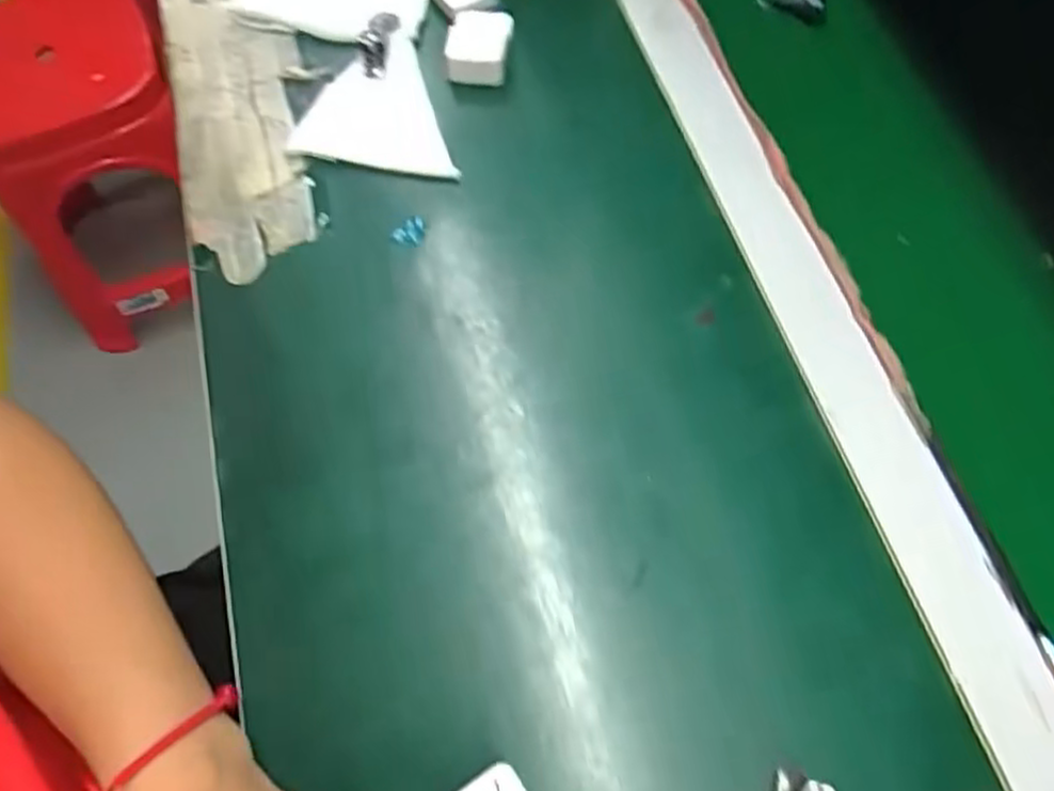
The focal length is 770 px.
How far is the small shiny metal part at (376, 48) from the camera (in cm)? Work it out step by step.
Opposite edges: (388, 12), (366, 75)
Actual span: about 4.4 cm
Apparent span = sqrt((388 - 366)^2 + (75 - 12)^2) = 67 px
Depth = focal length * actual span / apparent span = 770 * 4.4 / 67 = 50.6 cm
